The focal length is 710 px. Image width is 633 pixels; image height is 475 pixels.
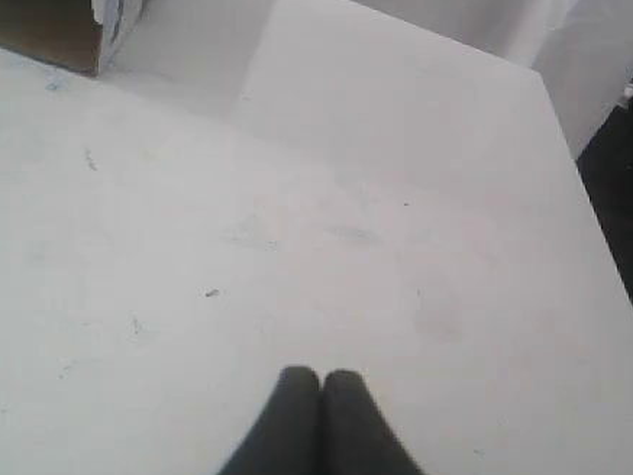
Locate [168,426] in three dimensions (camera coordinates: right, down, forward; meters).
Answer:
(-0.057, 0.073, 0.277)

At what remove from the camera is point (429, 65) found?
62.5 centimetres

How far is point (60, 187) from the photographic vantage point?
354 mm

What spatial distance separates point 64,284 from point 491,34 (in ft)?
2.012

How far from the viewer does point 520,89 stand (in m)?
0.659

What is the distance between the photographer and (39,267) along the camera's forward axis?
1.027 feet

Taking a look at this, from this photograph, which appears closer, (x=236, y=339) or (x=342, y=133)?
(x=236, y=339)

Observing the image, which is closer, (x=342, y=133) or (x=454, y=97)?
(x=342, y=133)

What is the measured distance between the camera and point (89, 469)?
25.3 centimetres

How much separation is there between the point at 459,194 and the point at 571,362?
14.0 cm

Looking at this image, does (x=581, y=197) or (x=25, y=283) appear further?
(x=581, y=197)

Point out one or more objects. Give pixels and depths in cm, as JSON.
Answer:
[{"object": "box", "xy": [107, 2], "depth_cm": 40.5}]

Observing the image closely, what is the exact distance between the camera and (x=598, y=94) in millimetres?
825

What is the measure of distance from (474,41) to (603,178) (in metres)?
1.458

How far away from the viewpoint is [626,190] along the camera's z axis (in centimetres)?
208.0

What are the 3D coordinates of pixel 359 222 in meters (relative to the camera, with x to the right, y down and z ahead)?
(0.026, -0.009, 0.418)

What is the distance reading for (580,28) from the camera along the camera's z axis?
77.4 centimetres

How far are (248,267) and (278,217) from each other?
0.156ft
